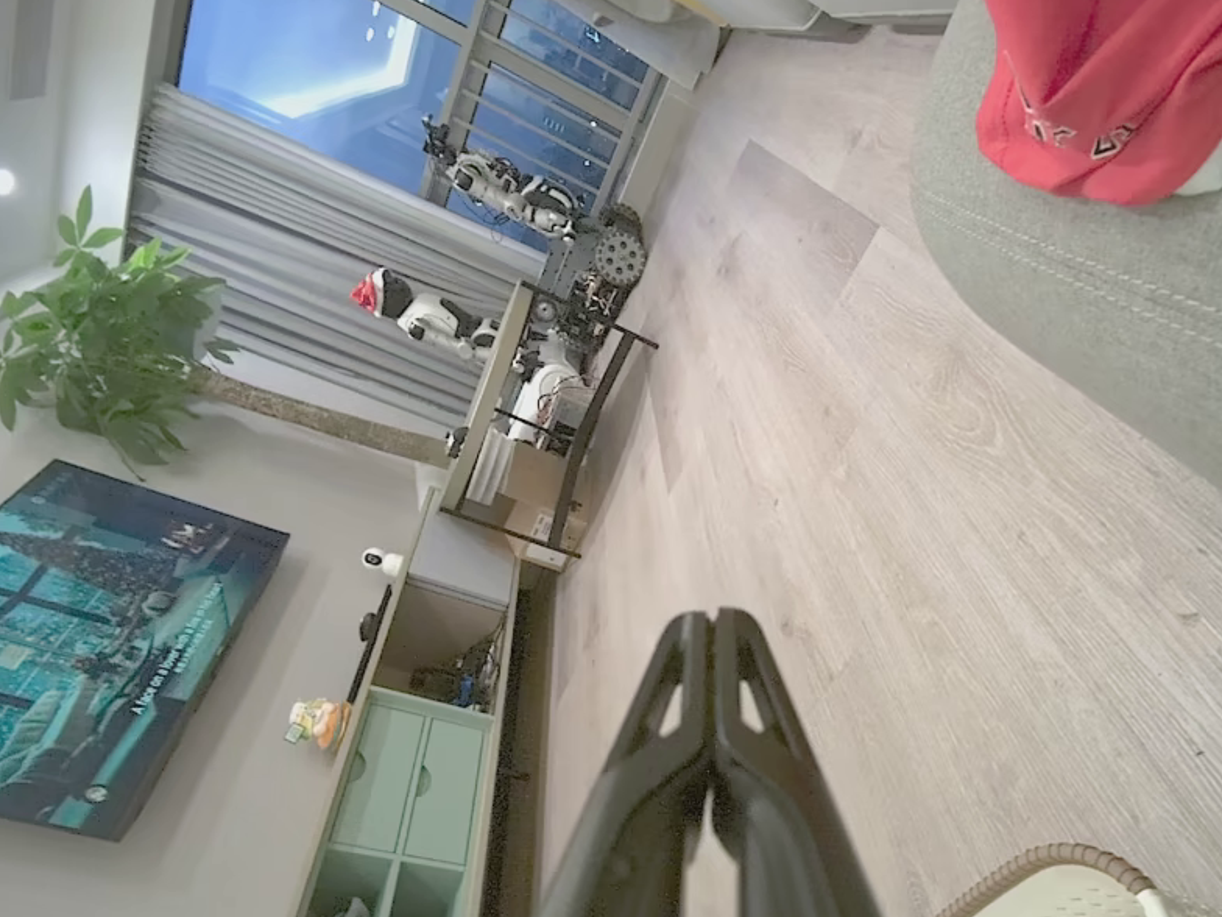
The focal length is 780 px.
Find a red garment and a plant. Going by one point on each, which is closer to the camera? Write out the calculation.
Red garment: at (1133, 24), depth ≈ 25.8 cm
Plant: at (94, 356), depth ≈ 254.7 cm
Compare the depths: 25.8 < 254.7
Closer: red garment
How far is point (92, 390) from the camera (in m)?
2.54
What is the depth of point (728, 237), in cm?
202.1
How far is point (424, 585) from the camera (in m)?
2.24
